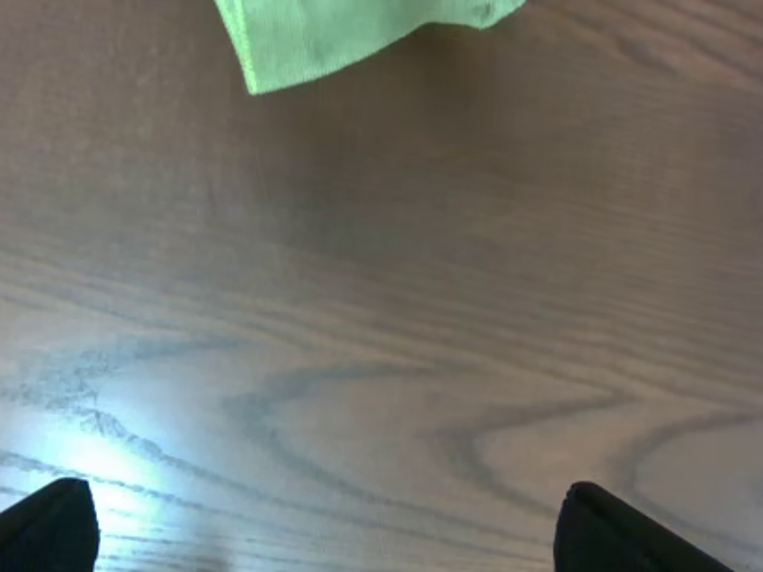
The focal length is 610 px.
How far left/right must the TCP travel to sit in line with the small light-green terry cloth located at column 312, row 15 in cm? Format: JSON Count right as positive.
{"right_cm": -0.4}
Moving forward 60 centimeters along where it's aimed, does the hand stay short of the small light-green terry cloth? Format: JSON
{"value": false}
